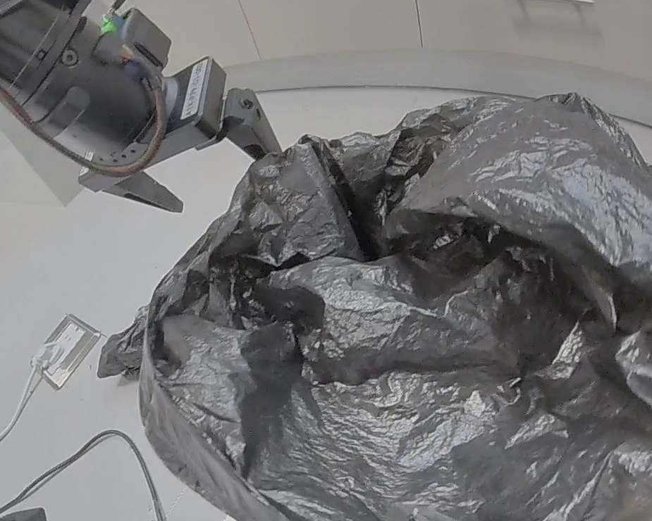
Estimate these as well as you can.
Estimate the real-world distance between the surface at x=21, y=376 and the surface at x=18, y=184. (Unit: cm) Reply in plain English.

The surface at x=18, y=184 lies at a distance from the surface at x=21, y=376 of about 72.7 centimetres.

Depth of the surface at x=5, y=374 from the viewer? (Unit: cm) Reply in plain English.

From the lens, the surface at x=5, y=374 is about 46.4 centimetres away.

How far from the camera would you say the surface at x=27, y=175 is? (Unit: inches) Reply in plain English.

Seen from the camera, the surface at x=27, y=175 lies at a depth of 30.5 inches.

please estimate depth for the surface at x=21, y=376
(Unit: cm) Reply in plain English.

Along the camera's viewing axis, the surface at x=21, y=376 is 45.4 centimetres out.

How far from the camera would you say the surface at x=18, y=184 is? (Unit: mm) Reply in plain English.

The surface at x=18, y=184 lies at roughly 856 millimetres from the camera.

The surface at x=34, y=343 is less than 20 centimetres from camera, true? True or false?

false

